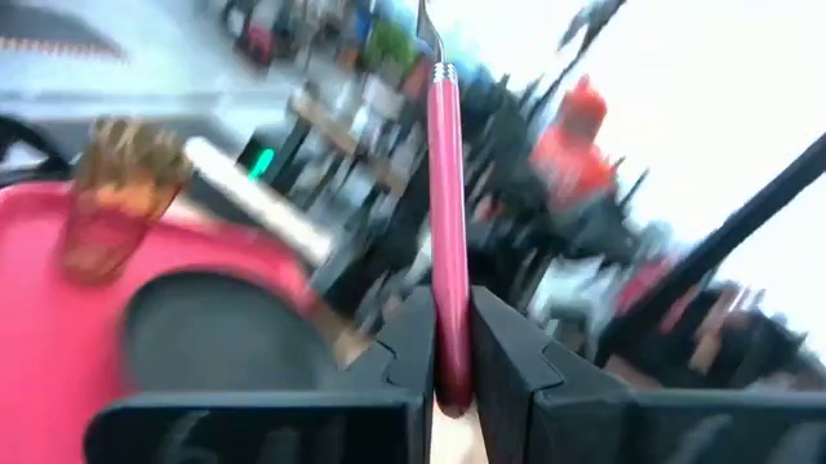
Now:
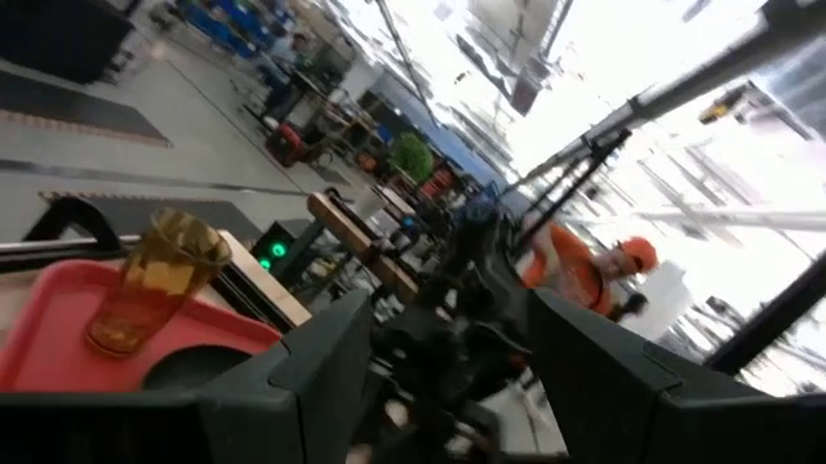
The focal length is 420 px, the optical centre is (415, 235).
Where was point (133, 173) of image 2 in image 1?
[95, 89]
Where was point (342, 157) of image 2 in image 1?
[321, 51]
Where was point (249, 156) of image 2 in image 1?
[220, 59]
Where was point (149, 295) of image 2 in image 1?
[111, 217]
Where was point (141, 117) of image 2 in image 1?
[89, 26]
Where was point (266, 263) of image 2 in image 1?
[256, 170]
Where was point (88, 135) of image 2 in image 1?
[32, 49]
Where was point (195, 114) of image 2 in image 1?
[150, 14]
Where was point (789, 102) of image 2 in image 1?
out of view
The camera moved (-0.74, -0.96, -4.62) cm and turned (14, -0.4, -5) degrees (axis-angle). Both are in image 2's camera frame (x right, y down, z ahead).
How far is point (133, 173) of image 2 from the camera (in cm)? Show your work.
In image 1: (95, 89)
Lens distortion: small
Without the rotation = (95, 89) rotated by (-14, 0.4, 5) degrees = (127, 172)
Disparity in x = 127 - 133 = -6 px, too small to triangulate
Estimated depth ≈ 268.8 cm
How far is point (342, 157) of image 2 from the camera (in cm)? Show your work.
In image 1: (321, 51)
Lens distortion: small
Without the rotation = (321, 51) rotated by (-14, 0.4, 5) degrees = (342, 157)
Disparity in x = 342 - 342 = 0 px, too small to triangulate
Estimated depth ≈ 589.2 cm
